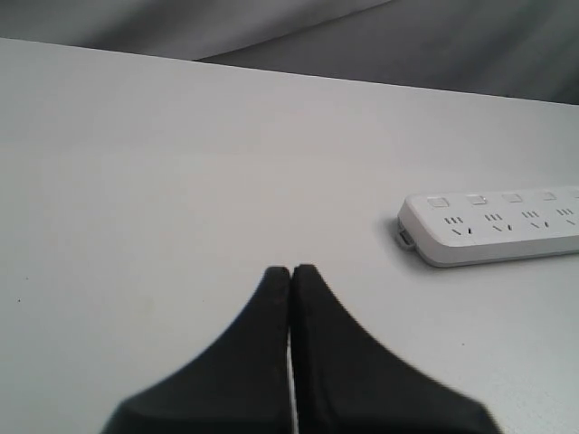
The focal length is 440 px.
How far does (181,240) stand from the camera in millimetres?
360

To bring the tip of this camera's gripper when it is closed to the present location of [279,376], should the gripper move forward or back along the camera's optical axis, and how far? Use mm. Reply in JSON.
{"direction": "back", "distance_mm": 53}

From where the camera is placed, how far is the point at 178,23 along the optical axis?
2.817ft

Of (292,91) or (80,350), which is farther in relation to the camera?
(292,91)

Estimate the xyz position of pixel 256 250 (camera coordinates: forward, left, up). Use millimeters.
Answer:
(365, 26, -44)

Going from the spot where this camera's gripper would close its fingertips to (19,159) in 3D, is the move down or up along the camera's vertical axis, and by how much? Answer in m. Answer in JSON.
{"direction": "up", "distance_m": 0.066}

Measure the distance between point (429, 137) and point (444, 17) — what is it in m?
0.529

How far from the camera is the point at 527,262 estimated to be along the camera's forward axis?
40.4 centimetres

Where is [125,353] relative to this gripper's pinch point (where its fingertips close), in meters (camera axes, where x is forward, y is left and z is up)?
(0.158, 0.102, -0.065)

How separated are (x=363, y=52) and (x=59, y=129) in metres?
0.709

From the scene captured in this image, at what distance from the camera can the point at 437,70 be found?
105.2 centimetres

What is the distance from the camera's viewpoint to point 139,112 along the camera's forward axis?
19.88 inches

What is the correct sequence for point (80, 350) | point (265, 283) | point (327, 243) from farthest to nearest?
1. point (327, 243)
2. point (80, 350)
3. point (265, 283)

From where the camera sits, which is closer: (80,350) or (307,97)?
(80,350)

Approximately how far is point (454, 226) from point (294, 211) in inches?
5.50

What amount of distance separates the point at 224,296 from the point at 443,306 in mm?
170

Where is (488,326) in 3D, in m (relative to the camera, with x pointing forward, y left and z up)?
(0.340, -0.152, -0.098)

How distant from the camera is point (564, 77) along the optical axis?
112.5cm

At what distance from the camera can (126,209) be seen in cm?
37.9

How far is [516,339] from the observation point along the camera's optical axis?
335mm

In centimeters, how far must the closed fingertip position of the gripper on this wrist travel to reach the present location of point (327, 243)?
26.6

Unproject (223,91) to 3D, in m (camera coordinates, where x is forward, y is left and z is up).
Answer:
(0.581, 0.084, 0.137)

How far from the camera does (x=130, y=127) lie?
47.8cm

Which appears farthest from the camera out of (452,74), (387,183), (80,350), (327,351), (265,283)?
(452,74)

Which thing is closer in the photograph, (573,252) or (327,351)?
(327,351)

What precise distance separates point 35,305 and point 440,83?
3.306ft
